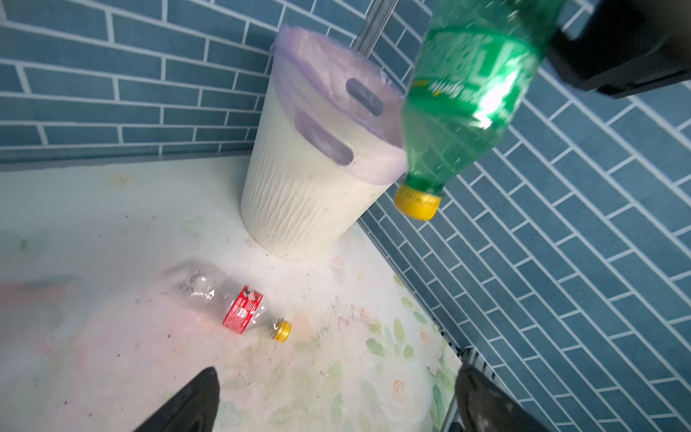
Relative to the camera, the point at <212, 231> sits at a depth of 45 centimeters.
Ranking the point at <480, 256> and the point at <473, 107> by depth, the farther comes out as the point at <480, 256>.
distance from the point at <212, 231> to the point at <82, 323> is roughly 21 centimeters
The point at <549, 282> lies at roughly 51 centimeters from the camera.
